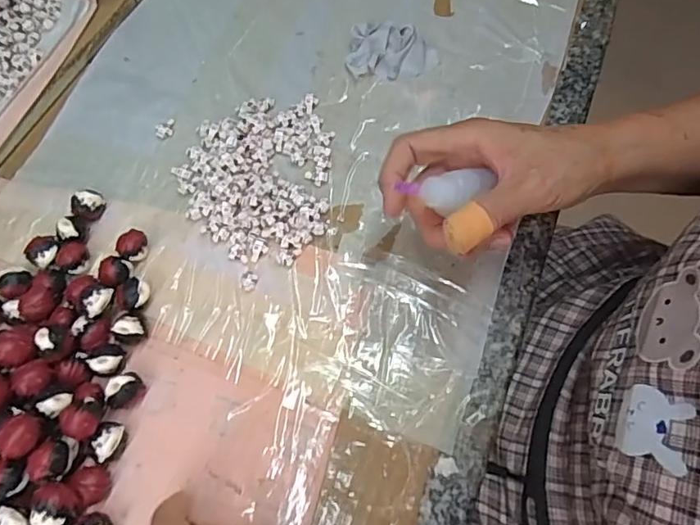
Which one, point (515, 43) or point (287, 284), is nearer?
point (287, 284)

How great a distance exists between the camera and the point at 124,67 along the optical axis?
0.414 meters

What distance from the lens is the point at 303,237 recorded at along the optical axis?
351 mm

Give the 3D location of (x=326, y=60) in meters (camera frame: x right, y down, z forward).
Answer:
(-0.019, -0.164, 0.411)

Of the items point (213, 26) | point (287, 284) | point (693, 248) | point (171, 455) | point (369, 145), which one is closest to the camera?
point (693, 248)

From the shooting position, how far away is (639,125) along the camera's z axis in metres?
0.306

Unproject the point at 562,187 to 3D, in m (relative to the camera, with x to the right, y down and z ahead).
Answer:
(0.114, -0.040, 0.277)

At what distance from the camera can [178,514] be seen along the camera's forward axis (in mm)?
275

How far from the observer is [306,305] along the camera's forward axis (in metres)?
0.339

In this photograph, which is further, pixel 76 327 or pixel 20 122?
pixel 20 122

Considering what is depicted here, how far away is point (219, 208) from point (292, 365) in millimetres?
114

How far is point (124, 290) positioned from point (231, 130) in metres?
0.128

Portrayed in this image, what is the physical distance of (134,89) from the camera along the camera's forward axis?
1.338ft

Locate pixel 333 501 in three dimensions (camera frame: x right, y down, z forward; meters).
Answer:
(-0.008, 0.125, 0.303)

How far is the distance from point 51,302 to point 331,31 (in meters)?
0.286

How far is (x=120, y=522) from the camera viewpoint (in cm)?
30.4

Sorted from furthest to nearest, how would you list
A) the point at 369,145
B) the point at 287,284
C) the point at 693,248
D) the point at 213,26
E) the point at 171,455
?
1. the point at 213,26
2. the point at 369,145
3. the point at 287,284
4. the point at 171,455
5. the point at 693,248

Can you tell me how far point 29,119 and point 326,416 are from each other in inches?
12.16

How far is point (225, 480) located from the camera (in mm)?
306

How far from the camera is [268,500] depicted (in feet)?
0.993

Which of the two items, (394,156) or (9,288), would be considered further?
(9,288)

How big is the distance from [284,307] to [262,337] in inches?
0.87

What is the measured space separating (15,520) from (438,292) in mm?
249
